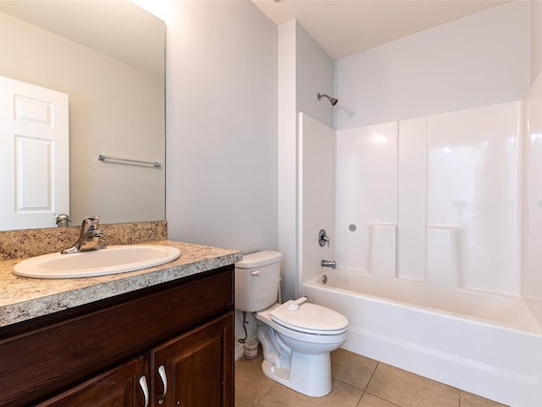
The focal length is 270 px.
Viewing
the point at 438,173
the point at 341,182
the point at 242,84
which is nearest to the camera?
the point at 242,84

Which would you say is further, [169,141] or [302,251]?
[302,251]

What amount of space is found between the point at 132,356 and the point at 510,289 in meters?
2.45

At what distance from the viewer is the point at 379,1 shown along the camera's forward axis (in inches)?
76.0

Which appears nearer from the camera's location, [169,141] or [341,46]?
[169,141]

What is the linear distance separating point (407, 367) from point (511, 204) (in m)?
1.38

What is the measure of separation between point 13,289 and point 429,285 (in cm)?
253

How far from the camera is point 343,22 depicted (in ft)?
7.05

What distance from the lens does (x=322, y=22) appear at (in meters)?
2.14

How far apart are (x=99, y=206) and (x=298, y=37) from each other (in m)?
1.95

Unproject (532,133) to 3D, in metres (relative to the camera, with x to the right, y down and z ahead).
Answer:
(1.66, -0.44, 1.72)

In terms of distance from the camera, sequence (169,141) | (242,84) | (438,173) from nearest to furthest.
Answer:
(169,141)
(242,84)
(438,173)

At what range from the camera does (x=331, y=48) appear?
251 centimetres

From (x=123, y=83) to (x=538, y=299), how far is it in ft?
8.24

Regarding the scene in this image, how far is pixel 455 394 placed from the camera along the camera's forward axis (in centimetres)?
156

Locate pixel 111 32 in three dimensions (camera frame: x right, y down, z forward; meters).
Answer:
(-0.73, -0.79, 1.21)

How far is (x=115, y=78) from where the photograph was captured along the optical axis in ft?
3.99

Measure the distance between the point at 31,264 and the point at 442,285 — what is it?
2.55m

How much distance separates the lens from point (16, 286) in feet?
2.03

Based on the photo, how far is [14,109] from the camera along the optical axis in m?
0.92

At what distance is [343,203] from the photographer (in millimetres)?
2658

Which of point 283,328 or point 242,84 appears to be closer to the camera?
point 283,328

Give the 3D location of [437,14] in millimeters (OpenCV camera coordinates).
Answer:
(1292, -1464, 2093)
